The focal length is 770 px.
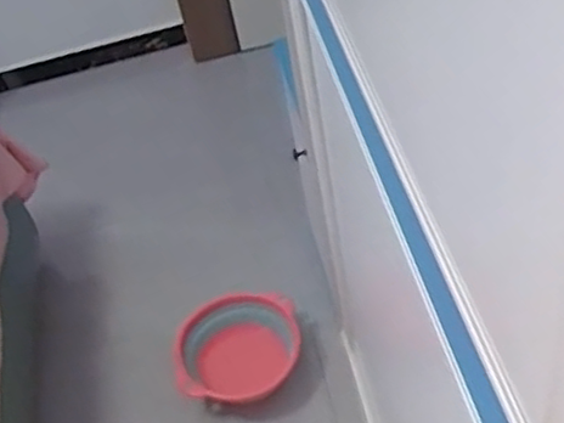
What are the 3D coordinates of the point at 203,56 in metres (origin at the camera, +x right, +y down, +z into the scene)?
(-0.281, -0.557, 2.755)

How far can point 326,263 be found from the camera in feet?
5.209

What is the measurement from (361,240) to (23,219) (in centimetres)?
88.9

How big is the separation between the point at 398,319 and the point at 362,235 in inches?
9.27

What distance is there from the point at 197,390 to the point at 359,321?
380 mm

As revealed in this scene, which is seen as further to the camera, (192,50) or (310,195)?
(192,50)

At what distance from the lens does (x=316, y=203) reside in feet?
5.143

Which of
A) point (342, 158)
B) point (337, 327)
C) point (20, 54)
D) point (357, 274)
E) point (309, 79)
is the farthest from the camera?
point (20, 54)

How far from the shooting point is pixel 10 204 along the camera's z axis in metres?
1.877

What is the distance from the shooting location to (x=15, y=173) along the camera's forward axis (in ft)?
6.418

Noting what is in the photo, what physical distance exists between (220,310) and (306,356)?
22.2 centimetres

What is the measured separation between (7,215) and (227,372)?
0.684 metres

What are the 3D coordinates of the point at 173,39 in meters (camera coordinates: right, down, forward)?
(-0.392, -0.621, 2.757)

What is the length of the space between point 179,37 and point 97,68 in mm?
354

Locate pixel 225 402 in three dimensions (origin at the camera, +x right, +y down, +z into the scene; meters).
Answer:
(-0.124, 0.421, 1.697)

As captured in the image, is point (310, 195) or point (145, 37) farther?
point (145, 37)

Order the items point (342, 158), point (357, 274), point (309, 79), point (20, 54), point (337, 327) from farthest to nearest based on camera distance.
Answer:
1. point (20, 54)
2. point (337, 327)
3. point (357, 274)
4. point (342, 158)
5. point (309, 79)

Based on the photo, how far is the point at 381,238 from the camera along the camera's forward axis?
150.9 cm

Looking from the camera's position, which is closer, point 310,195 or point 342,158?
point 342,158

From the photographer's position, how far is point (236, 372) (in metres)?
1.680

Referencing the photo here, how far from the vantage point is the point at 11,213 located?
73.78 inches

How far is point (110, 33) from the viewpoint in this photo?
264.3 cm

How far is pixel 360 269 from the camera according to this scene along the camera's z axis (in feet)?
5.148
